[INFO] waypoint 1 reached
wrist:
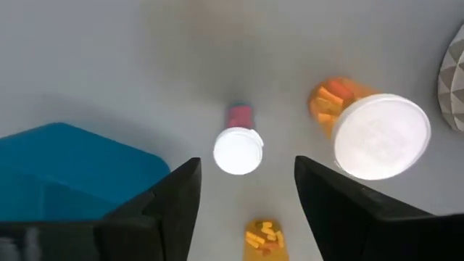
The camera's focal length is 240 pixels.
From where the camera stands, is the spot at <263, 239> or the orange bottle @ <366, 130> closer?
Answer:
the orange bottle @ <366, 130>
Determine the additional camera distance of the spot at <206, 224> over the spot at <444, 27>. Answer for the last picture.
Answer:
8.1 centimetres
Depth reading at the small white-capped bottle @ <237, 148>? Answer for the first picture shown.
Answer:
12.9 centimetres
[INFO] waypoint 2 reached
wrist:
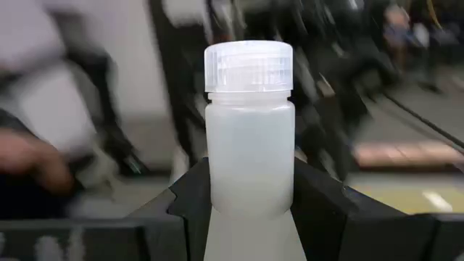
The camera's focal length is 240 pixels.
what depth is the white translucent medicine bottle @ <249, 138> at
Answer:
7.7 centimetres
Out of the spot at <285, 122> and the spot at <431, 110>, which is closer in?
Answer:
the spot at <285, 122>
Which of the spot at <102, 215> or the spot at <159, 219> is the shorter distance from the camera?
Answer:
the spot at <159, 219>
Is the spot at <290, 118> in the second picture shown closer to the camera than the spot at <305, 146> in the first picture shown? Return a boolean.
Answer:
true
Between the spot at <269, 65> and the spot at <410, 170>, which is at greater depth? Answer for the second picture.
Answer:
the spot at <410, 170>
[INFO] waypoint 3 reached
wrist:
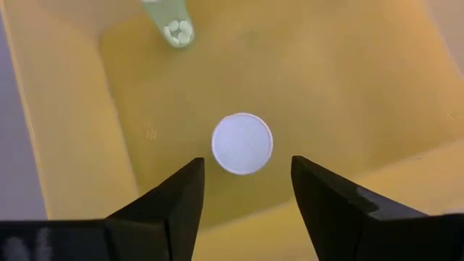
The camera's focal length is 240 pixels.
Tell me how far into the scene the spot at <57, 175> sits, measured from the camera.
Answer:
10.8 centimetres
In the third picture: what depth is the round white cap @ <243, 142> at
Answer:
9.6 centimetres
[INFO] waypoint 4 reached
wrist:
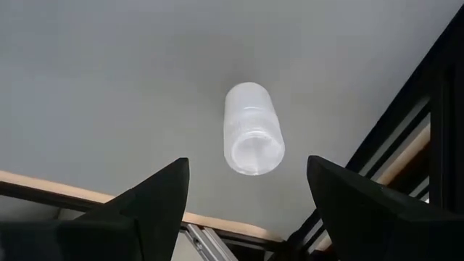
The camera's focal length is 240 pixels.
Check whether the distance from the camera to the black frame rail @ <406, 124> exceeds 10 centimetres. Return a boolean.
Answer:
true
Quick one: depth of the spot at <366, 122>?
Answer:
17.7 centimetres
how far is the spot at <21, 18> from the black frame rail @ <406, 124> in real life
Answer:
27.0 centimetres
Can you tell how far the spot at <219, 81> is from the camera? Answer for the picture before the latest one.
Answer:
16.3 centimetres
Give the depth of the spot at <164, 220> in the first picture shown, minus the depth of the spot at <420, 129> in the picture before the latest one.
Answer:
-8.8 centimetres
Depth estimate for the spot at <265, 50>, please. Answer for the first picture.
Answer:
16.5 centimetres
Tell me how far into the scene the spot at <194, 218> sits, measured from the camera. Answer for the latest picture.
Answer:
25.2 centimetres
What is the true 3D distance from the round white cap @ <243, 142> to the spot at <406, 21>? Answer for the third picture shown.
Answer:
15.1 centimetres
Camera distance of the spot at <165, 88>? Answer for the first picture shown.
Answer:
18.2 centimetres
